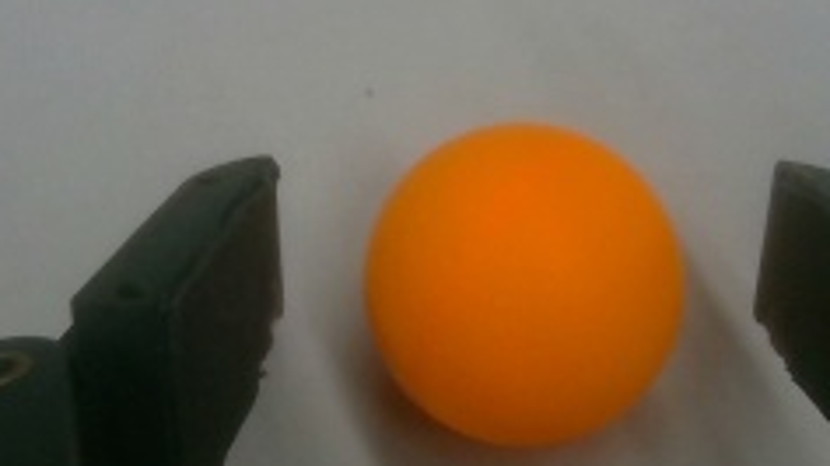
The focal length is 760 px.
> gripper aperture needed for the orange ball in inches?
1.5
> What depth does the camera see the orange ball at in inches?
3.3
